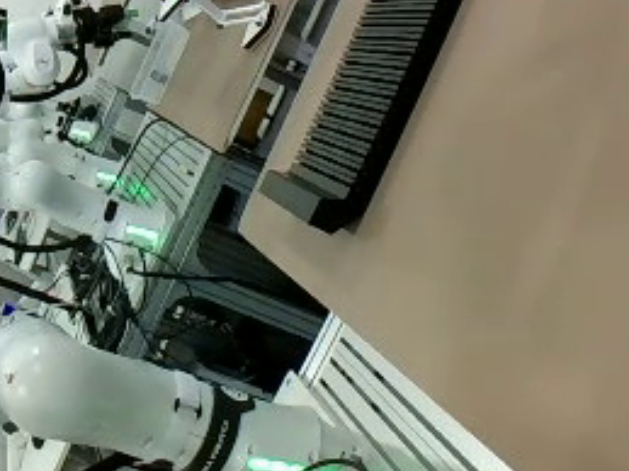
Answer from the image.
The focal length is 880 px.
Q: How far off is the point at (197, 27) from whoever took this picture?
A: 263 centimetres
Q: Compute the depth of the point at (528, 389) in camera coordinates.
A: 56 centimetres
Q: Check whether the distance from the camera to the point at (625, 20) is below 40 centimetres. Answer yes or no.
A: no
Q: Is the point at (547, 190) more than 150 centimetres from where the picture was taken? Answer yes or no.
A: no
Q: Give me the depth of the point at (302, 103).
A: 112 centimetres
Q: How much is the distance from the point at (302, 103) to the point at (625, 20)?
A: 57 centimetres
